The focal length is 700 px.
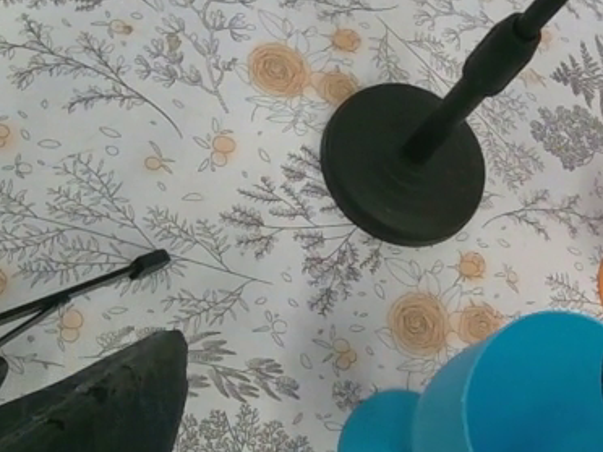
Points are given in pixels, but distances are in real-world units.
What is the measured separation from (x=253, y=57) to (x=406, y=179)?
124 millimetres

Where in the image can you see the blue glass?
[527, 426]

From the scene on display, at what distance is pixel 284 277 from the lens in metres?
0.404

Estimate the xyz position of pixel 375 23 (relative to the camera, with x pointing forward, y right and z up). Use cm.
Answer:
(48.6, 5.2, 14.0)

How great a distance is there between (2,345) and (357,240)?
0.646ft

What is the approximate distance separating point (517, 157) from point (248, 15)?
8.05 inches

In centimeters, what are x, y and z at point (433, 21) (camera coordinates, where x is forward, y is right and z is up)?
(50.2, 9.6, 14.7)

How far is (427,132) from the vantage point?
0.403 meters

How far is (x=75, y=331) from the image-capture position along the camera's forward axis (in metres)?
0.368

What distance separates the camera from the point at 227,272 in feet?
1.304

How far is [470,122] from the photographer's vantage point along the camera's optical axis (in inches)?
18.82

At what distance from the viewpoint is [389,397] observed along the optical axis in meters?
0.392

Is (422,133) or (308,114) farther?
(308,114)

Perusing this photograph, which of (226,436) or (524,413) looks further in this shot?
(226,436)

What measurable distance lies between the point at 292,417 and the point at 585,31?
0.385 metres

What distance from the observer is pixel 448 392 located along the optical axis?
0.795 feet

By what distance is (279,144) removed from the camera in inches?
17.09

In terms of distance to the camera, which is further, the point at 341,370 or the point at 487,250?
the point at 487,250
